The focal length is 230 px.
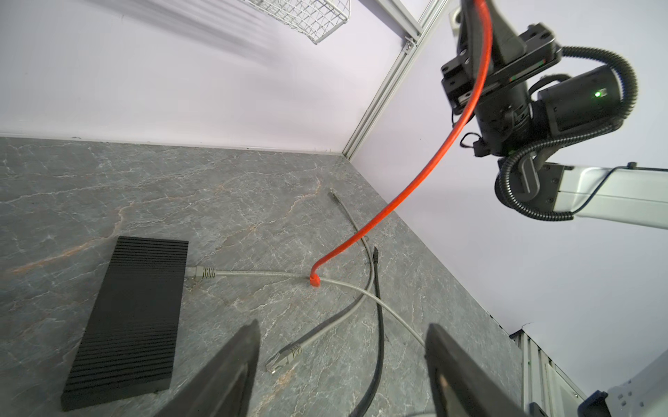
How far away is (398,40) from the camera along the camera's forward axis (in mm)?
675

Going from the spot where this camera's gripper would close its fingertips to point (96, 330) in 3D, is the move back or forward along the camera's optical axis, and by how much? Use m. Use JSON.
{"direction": "forward", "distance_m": 0.104}

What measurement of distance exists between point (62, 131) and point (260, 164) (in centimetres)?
29.5

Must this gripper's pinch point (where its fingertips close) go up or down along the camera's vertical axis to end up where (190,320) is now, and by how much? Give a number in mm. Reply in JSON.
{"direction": "down", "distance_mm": 68}

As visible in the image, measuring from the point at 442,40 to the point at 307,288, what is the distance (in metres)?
0.717

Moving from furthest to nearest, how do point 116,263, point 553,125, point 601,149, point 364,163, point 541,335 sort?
point 364,163
point 541,335
point 601,149
point 553,125
point 116,263

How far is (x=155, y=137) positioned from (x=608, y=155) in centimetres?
91.9

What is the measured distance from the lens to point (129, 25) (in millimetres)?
321

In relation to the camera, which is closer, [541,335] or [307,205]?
[307,205]

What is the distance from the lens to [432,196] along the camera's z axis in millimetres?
729

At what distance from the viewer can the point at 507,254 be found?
24.91 inches

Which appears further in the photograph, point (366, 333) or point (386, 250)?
point (386, 250)

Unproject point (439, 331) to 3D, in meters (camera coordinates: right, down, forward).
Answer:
(0.038, 0.044, 0.088)

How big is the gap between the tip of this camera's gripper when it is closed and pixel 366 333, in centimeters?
30.9

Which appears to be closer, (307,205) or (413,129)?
(307,205)

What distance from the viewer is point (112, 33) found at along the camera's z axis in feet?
1.031

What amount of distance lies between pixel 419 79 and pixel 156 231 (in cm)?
74.3

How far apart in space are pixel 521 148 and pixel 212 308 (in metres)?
0.416

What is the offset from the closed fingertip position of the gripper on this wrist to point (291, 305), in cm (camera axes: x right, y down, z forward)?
(-6.5, 8.2, 23.8)

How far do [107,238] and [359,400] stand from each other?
0.352 metres

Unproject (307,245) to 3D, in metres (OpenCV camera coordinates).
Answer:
(-0.057, 0.068, 0.431)

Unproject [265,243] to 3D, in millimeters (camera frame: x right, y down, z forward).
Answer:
(-118, 58, 385)

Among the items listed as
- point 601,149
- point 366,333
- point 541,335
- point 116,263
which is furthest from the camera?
point 541,335

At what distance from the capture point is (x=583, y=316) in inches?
22.03

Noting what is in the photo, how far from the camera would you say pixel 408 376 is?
0.353 metres

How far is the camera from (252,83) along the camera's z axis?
0.484m

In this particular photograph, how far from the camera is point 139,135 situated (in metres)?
0.406
